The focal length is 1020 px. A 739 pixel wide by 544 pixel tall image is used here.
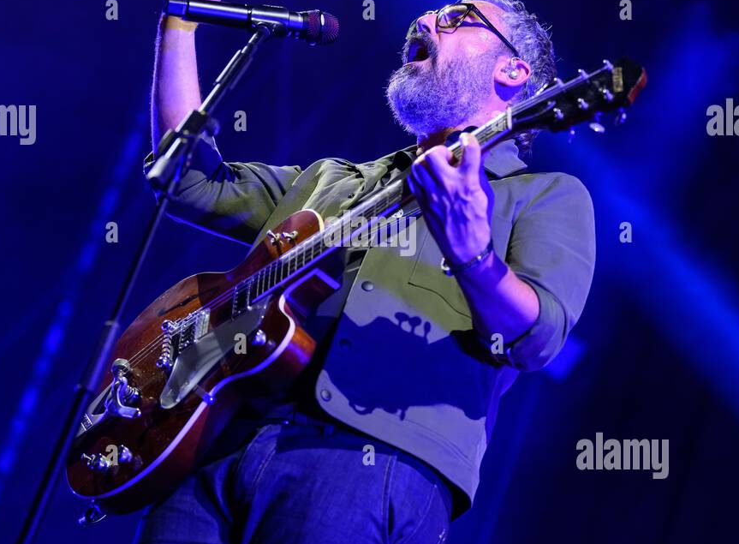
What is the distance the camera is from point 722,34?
158 inches

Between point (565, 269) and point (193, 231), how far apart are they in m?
2.44

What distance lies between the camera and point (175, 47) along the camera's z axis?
280 cm

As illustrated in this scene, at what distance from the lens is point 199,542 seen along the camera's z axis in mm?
2255

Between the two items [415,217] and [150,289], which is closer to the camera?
[415,217]

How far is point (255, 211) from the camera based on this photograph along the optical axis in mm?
2938

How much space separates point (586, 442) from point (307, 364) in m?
2.12

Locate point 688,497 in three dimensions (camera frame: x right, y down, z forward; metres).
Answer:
(1.25, 0.89, 4.00)

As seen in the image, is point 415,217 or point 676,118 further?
point 676,118

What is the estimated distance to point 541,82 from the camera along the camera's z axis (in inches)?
117

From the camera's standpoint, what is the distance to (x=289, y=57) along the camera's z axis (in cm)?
438

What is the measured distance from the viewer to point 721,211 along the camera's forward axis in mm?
3990

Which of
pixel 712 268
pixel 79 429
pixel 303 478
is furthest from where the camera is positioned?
pixel 712 268

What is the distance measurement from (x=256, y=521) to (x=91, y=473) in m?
0.49

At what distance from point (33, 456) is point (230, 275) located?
230 centimetres

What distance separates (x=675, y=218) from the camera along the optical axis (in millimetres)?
4015

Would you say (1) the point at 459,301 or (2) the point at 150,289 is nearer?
(1) the point at 459,301

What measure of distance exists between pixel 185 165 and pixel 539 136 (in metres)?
2.20

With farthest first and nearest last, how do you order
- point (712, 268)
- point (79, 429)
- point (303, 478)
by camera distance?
point (712, 268) > point (79, 429) > point (303, 478)

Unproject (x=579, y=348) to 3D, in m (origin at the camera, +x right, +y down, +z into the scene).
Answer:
(0.86, 0.31, 4.18)

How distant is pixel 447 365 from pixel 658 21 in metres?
2.31

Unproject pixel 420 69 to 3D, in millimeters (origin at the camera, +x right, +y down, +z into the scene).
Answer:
(142, -570, 2866)

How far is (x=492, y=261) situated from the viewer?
82.7 inches
